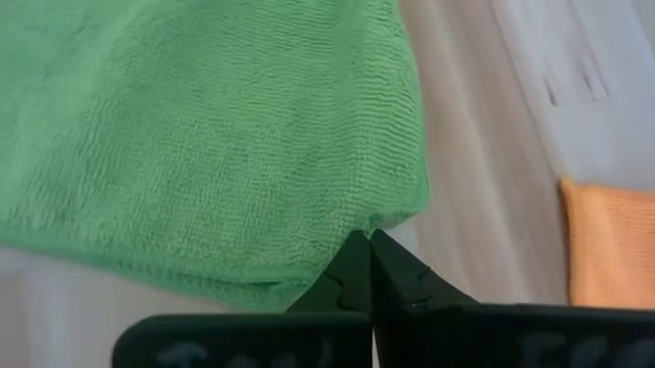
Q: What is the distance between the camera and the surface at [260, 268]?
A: 11.4 centimeters.
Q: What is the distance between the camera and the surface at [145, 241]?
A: 11.1 centimeters.
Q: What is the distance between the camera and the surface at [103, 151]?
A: 11.4 centimeters.
